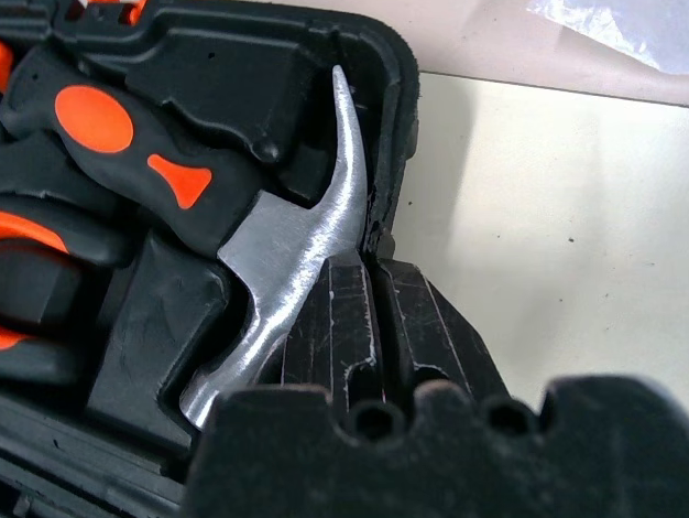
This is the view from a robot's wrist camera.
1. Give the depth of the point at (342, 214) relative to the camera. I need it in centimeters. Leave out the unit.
12.1
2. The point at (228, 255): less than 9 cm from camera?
no
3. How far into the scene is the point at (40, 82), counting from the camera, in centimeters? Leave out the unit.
14.6
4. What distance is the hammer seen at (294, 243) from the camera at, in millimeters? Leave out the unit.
121
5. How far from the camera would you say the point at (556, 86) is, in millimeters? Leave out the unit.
131
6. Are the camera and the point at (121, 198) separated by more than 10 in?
no
